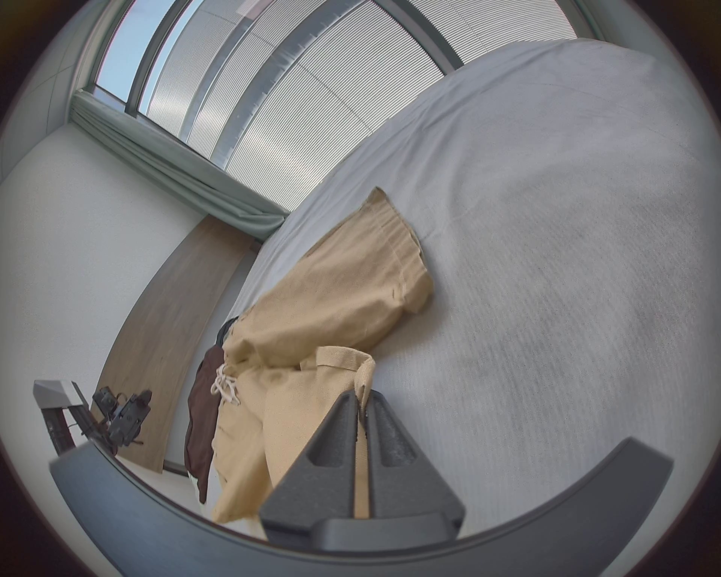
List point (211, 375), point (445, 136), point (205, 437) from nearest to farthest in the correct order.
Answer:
1. point (445, 136)
2. point (205, 437)
3. point (211, 375)

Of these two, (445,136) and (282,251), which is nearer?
(445,136)

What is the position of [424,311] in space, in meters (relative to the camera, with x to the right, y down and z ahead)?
(0.043, 0.015, 0.123)

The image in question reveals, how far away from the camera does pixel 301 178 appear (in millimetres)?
1086

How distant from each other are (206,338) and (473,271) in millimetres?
1146

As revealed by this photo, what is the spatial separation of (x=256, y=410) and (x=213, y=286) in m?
1.088

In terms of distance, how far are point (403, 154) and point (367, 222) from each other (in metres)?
0.185

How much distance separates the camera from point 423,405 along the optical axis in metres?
0.094

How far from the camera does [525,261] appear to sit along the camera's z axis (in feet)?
0.284

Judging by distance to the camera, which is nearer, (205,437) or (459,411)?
(459,411)

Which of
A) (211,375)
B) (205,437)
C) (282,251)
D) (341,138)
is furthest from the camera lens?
(341,138)

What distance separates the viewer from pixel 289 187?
1.121 metres

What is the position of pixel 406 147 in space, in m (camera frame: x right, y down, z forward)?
(0.091, -0.274, 0.320)

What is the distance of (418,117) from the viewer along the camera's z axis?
39.9 centimetres

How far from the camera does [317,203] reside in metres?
0.652

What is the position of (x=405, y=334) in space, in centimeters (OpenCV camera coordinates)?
(3.1, 3.0, 12.6)

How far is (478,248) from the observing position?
11.4 cm

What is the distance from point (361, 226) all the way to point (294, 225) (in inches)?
21.04

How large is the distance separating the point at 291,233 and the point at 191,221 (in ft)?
3.313

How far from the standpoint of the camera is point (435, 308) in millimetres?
119

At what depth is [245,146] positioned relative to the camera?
89.5 centimetres

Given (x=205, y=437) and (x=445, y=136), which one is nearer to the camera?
(x=445, y=136)

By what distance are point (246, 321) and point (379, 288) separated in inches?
13.97
